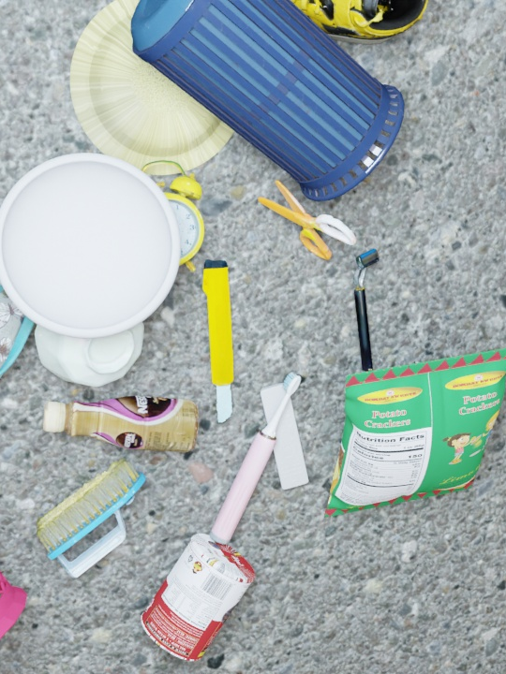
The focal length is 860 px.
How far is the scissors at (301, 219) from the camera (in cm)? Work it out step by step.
Edges: (278, 180), (344, 243)
Real size parallel to the image plane ≈ 9.7 cm
Size in pixels = sqrt((344 - 278)^2 + (243 - 180)^2) = 91 px
Depth = focal length * real size / size in pixels = 860 * 9.7 / 91 = 91.7 cm
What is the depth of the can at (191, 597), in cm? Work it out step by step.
Edges: (230, 546), (163, 649)
Real size parallel to the image plane ≈ 14.4 cm
Size in pixels = sqrt((230 - 163)^2 + (649 - 546)^2) = 123 px
Depth = focal length * real size / size in pixels = 860 * 14.4 / 123 = 100.7 cm
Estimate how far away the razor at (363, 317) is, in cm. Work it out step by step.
Edges: (370, 249), (363, 371)
Real size parallel to the image plane ≈ 14.2 cm
Size in pixels = sqrt((370 - 363)^2 + (371 - 249)^2) = 122 px
Depth = focal length * real size / size in pixels = 860 * 14.2 / 122 = 100.1 cm
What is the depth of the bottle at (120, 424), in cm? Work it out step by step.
Edges: (42, 417), (198, 426)
Real size parallel to the image plane ≈ 17.1 cm
Size in pixels = sqrt((198 - 42)^2 + (426 - 417)^2) = 156 px
Depth = focal length * real size / size in pixels = 860 * 17.1 / 156 = 94.3 cm
